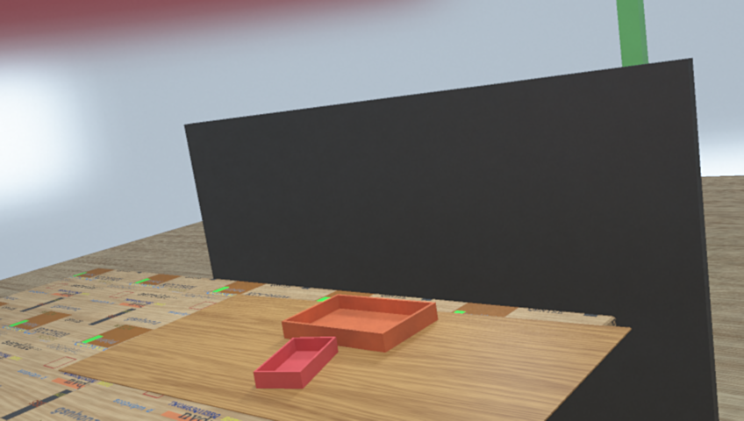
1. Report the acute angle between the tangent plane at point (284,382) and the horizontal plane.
about 90 deg
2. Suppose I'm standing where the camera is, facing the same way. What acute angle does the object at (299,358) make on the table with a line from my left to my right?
about 71 deg
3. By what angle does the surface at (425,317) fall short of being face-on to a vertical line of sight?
about 90 deg
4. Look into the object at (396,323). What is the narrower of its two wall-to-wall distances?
about 96 mm
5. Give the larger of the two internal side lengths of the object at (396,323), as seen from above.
about 144 mm
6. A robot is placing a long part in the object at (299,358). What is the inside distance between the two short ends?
about 88 mm
